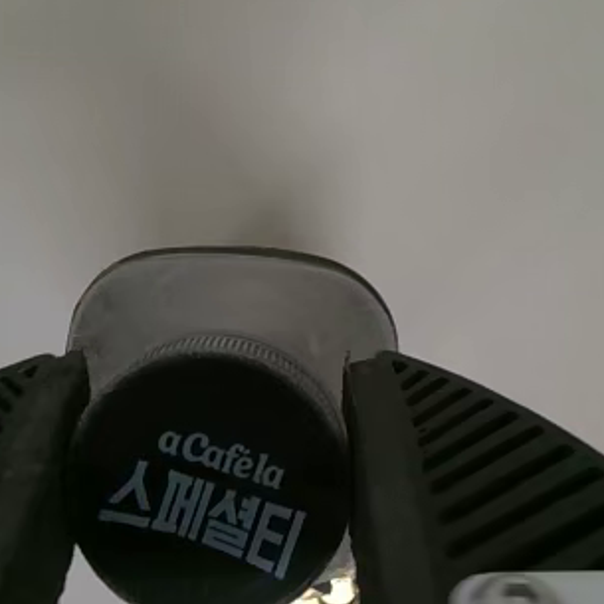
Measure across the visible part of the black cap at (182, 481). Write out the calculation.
Actual size ≈ 3.5 cm
Edges: (72, 481), (347, 481)
Size in the image = 347 - 72 = 275 px
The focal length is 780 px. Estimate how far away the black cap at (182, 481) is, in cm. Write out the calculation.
Depth = focal length * actual size / size in the image = 780 * 3.5 / 275 = 9.9 cm
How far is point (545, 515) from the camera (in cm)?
8.0
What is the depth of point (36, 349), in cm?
26.7
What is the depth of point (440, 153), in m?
0.27
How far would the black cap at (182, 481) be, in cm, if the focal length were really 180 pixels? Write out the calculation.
Depth = focal length * actual size / size in the image = 180 * 3.5 / 275 = 2.3 cm
